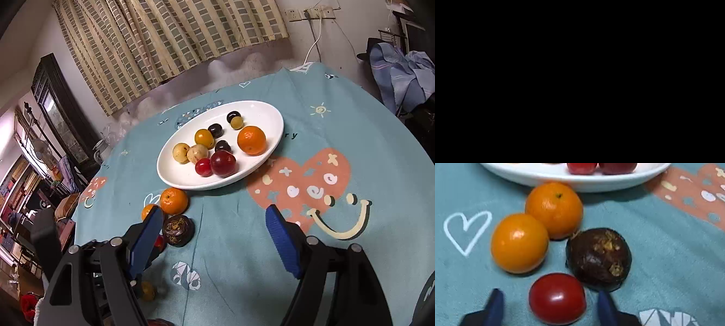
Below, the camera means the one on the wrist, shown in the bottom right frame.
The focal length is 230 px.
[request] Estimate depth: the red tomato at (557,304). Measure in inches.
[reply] roughly 4.8 in
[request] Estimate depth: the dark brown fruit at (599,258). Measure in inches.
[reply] roughly 5.6 in
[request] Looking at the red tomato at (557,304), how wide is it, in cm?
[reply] roughly 3.2 cm
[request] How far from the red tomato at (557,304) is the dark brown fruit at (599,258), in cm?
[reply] roughly 4.1 cm
